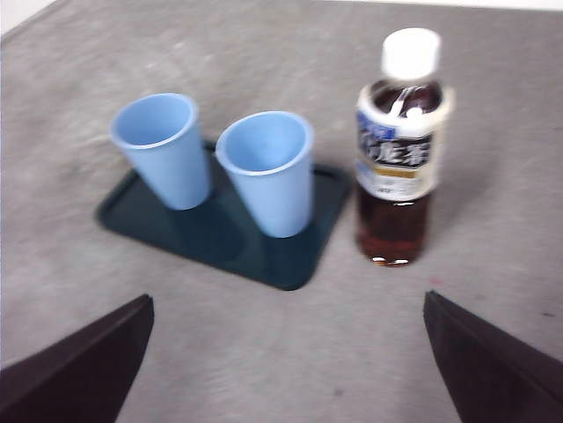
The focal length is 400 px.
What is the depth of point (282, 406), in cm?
31.0
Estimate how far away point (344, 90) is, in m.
0.554
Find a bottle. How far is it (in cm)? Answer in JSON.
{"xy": [403, 110], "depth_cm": 24.5}
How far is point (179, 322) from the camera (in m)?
0.365
